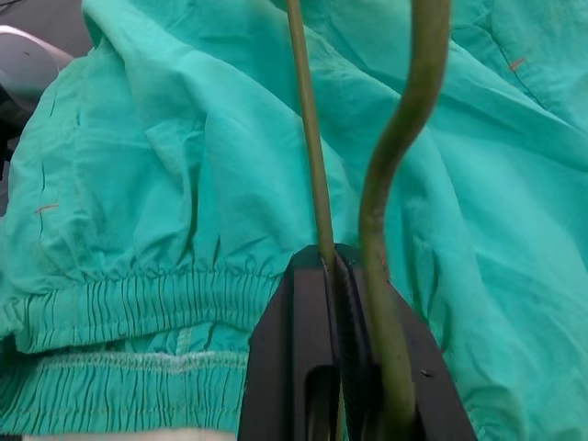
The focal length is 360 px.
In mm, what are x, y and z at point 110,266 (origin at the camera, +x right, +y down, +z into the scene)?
(-54, 14, 108)

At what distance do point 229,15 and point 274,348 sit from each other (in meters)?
0.13

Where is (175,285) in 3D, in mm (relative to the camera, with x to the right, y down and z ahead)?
(-34, 19, 108)

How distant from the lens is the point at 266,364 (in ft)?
0.20

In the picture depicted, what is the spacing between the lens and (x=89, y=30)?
0.15m

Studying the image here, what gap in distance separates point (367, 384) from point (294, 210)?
5.5cm

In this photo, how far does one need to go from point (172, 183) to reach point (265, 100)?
0.04 metres

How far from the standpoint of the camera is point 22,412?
0.320ft

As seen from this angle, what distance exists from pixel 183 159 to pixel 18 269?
0.06 metres

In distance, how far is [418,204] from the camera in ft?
0.37

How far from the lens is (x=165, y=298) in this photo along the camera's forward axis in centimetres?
10.6

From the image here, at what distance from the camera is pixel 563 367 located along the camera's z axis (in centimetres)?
9.8

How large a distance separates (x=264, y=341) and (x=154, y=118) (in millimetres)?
94

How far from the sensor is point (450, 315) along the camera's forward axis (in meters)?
0.10

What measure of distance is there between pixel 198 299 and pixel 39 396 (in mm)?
50

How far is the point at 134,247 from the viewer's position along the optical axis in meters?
0.11

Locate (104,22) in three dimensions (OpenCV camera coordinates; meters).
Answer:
(-0.073, -0.077, 0.140)

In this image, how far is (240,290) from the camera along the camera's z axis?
0.355 ft
